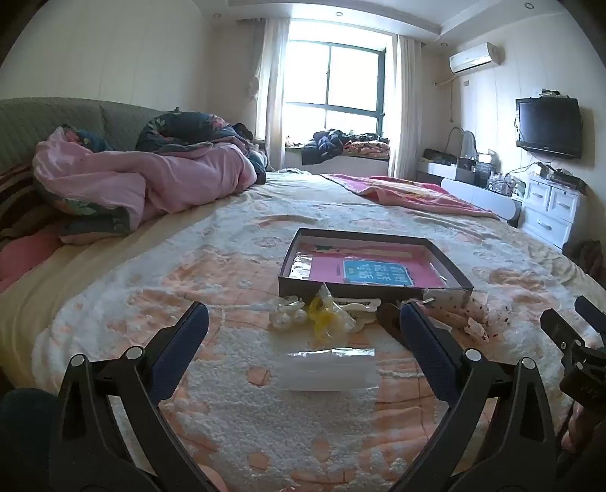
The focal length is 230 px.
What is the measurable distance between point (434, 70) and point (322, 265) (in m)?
3.68

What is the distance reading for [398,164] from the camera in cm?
274.5

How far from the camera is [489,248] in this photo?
0.54 meters

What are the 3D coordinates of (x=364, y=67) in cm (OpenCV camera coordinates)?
(99.2, -278.9, 289.9)

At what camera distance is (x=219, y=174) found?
0.83 m

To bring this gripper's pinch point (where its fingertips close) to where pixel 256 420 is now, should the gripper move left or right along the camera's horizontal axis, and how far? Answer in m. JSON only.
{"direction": "left", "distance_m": 0.038}

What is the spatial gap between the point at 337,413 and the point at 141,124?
1844mm

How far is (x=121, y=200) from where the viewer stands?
49.4 cm

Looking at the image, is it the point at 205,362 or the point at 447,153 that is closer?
the point at 205,362

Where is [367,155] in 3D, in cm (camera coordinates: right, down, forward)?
(86.7, -113.9, 286.7)

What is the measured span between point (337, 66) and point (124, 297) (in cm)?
395.6

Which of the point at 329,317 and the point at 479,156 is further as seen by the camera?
the point at 479,156

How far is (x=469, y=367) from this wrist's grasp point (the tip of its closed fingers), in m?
0.10

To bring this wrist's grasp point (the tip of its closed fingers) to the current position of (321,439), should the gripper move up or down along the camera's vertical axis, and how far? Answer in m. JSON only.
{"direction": "down", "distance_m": 0.125}

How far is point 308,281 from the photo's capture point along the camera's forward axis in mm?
305

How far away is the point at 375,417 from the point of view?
0.15 meters

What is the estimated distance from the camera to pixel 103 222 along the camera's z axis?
0.47m

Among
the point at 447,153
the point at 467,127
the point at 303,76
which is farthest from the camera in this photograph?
the point at 303,76

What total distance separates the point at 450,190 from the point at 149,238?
265.4cm

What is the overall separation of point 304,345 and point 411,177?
125.80 inches

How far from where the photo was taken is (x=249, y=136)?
261.5 centimetres

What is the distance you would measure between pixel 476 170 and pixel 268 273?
2706 millimetres

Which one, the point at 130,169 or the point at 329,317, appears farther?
the point at 130,169

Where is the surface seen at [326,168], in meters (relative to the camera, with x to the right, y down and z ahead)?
(0.310, -0.932, 2.885)

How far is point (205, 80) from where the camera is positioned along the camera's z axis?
2302mm

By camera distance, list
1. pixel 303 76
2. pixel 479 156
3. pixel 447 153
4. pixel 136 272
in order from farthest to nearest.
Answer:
1. pixel 303 76
2. pixel 447 153
3. pixel 479 156
4. pixel 136 272

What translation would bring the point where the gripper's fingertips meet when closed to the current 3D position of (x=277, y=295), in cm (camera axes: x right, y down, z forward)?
(-3.7, 4.5, 20.9)
